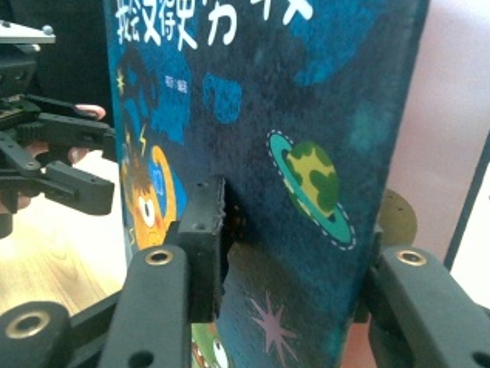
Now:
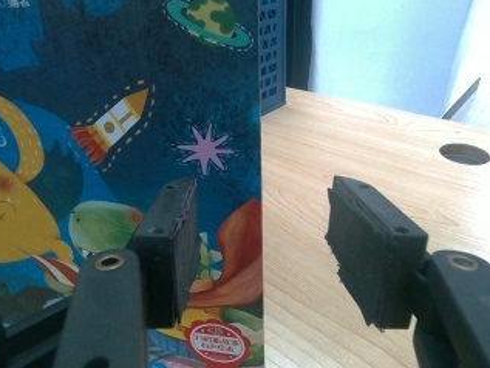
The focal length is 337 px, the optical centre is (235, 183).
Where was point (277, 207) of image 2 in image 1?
hidden
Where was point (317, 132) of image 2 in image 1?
hidden
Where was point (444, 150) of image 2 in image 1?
out of view
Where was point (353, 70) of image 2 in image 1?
hidden
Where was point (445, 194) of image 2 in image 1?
out of view
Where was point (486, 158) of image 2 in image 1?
out of view
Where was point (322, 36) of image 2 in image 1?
hidden
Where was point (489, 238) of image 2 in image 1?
out of view
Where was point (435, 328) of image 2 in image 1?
on the gripper
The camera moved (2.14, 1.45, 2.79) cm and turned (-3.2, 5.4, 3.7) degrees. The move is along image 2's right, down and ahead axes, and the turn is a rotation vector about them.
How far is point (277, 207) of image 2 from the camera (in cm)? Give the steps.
Match in image 1: hidden, so can't triangulate
Depth ≈ 33.0 cm
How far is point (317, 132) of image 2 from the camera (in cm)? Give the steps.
Match in image 1: hidden, so can't triangulate
Depth ≈ 46.0 cm
